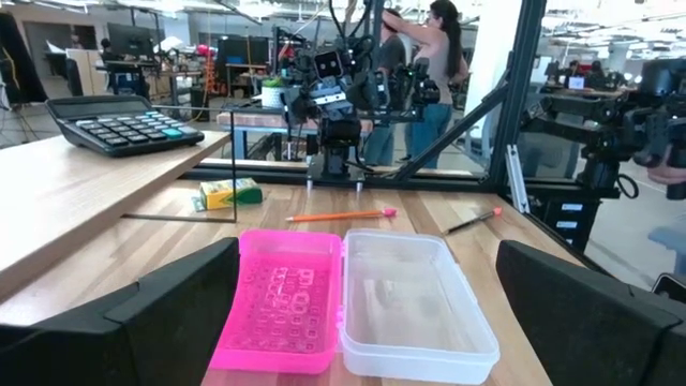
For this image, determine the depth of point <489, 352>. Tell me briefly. Looks like 282mm.
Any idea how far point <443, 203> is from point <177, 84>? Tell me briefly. Around 3662mm.
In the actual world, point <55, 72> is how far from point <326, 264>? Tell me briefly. Somewhere around 4437mm.
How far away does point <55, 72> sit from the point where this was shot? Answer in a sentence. The camera is 3479mm from point <55, 72>.
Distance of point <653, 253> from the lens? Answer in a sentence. The camera is 1785mm from point <653, 253>.
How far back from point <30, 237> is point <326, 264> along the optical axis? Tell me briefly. By about 224mm.
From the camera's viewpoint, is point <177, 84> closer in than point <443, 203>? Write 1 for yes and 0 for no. 0
